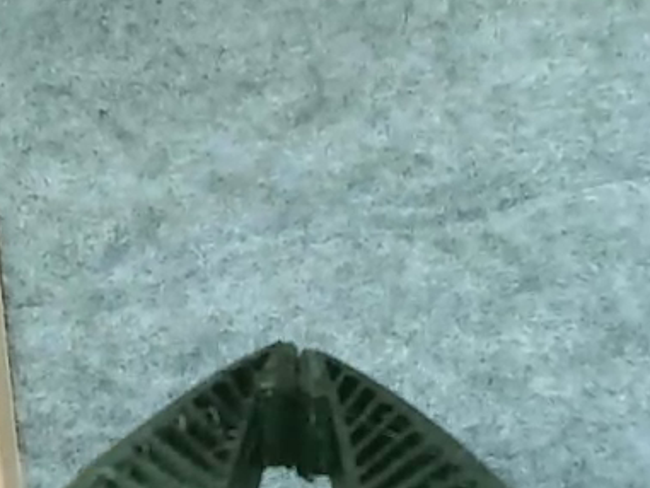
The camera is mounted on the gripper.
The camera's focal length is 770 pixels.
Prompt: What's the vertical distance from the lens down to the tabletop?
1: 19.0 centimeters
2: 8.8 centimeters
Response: 1: 19.0 centimeters

